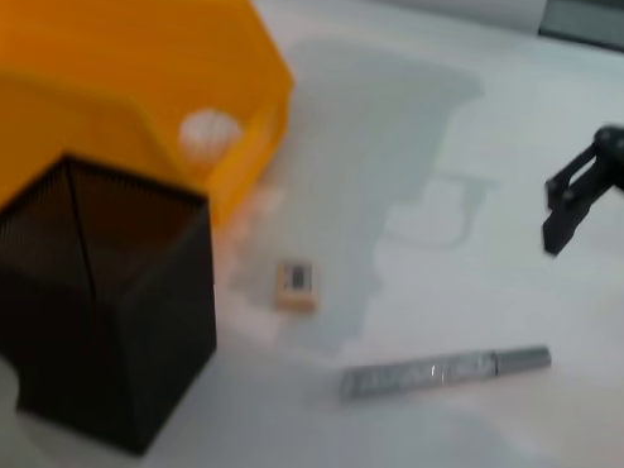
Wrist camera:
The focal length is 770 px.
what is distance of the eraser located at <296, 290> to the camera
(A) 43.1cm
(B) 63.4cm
(A) 43.1cm

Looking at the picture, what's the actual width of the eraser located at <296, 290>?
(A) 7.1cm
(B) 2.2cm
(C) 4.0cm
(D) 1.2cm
(B) 2.2cm

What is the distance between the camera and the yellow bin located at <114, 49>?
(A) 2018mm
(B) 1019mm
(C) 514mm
(C) 514mm

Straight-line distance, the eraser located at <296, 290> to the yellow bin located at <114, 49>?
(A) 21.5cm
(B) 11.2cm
(A) 21.5cm

